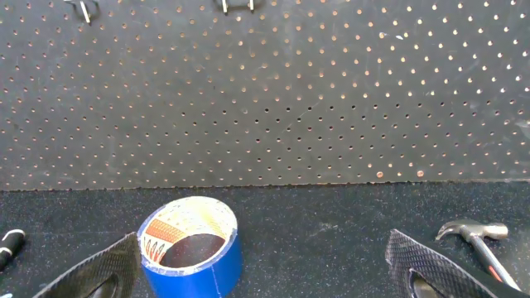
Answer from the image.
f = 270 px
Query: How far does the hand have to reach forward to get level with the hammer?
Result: 5.0 inches
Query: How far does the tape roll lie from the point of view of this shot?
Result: 11.6 inches
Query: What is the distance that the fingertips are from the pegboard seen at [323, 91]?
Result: 9.7 inches
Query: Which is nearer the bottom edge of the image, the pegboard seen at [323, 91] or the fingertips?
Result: the fingertips
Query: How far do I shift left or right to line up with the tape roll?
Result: 3.0 inches left
